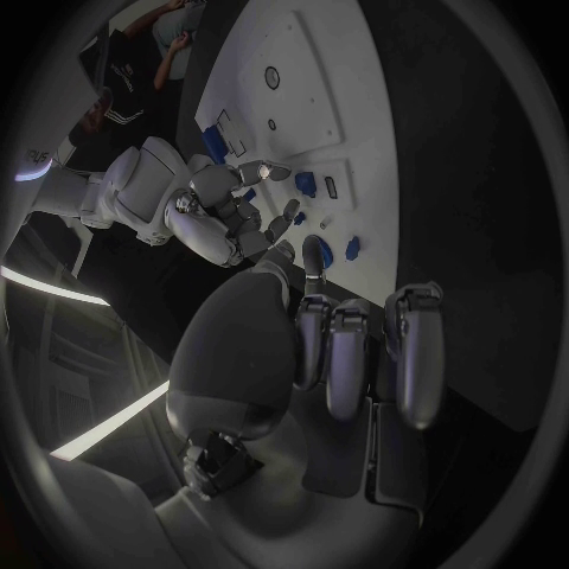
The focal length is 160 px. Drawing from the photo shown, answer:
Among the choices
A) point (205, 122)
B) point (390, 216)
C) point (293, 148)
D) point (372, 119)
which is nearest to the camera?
point (372, 119)

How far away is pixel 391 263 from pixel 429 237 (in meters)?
0.062

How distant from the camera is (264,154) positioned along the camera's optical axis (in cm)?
22.2

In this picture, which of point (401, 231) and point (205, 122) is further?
point (205, 122)

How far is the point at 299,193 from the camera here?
222 mm

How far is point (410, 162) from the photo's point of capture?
3.97 inches

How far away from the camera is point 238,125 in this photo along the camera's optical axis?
194 mm

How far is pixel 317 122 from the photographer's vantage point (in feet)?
0.419

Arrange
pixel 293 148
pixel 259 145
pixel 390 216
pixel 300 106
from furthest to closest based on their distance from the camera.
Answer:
pixel 259 145
pixel 293 148
pixel 390 216
pixel 300 106

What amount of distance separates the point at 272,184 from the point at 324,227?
11.7 centimetres

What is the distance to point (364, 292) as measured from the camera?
0.272m

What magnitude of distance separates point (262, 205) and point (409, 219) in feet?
0.864

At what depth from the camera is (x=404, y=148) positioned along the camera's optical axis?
0.097m

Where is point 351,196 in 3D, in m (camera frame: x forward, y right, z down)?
(0.163, 0.073, -0.080)

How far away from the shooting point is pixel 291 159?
196 mm

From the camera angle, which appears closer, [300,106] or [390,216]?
[300,106]

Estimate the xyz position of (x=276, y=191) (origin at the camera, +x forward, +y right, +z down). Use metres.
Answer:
(0.269, -0.018, -0.134)

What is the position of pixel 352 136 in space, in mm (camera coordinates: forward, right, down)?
(121, 63, -113)

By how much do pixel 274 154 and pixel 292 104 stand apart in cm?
7.5

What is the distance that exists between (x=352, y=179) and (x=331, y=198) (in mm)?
35

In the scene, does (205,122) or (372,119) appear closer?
(372,119)

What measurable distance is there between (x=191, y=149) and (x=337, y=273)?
558mm

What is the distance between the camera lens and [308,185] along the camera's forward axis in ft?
0.593
